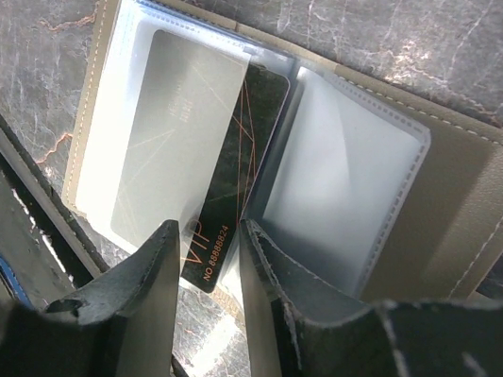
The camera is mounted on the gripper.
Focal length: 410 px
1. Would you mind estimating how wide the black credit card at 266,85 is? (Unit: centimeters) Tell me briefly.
That'd be about 1.4 centimetres.
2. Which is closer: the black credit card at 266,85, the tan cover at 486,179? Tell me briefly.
It looks like the tan cover is nearer.
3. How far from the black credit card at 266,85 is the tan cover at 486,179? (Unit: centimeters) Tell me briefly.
I get 6.5 centimetres.
